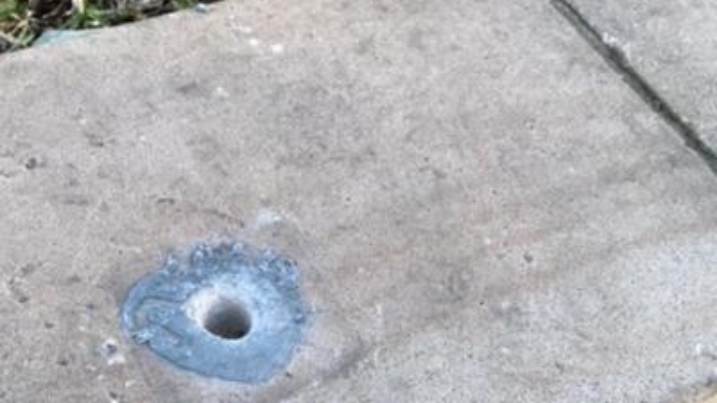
From the lens, the lead anchor insert is about 73.1 cm away.
Edge to edge, the lead anchor insert spans 6.7 cm.
